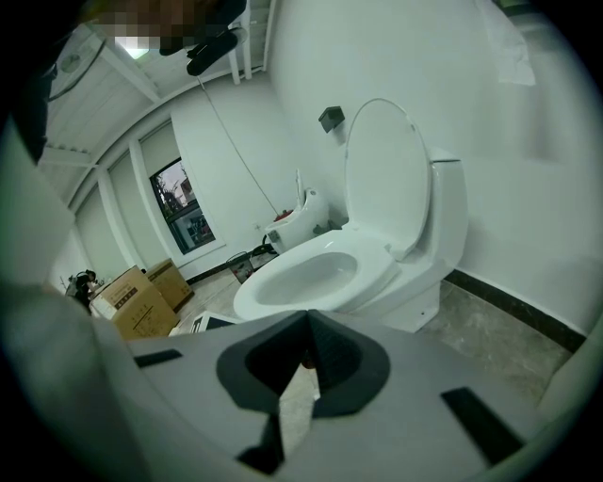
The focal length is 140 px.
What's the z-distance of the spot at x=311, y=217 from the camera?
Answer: ~1223 millimetres
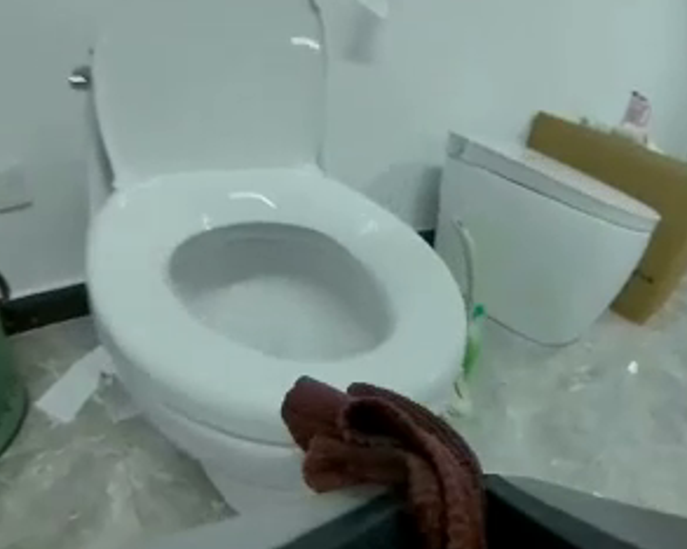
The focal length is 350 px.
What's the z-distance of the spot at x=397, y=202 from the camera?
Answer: ~1289 millimetres
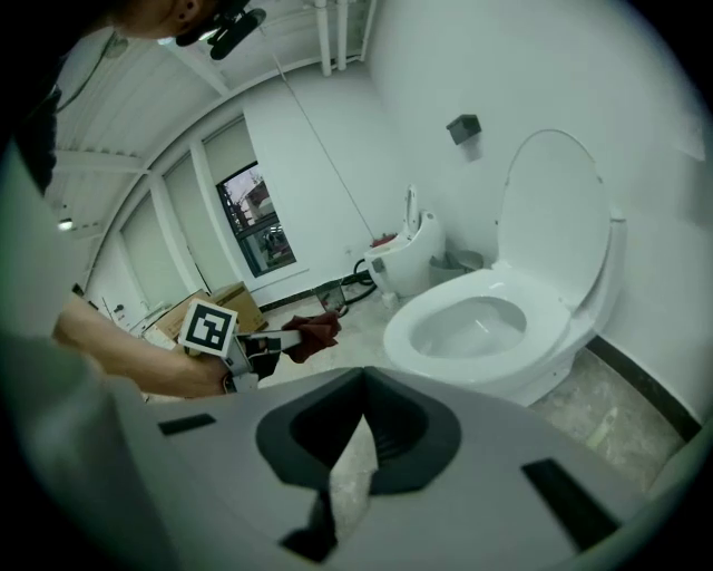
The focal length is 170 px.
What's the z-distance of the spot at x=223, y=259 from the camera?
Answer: ~1765 millimetres
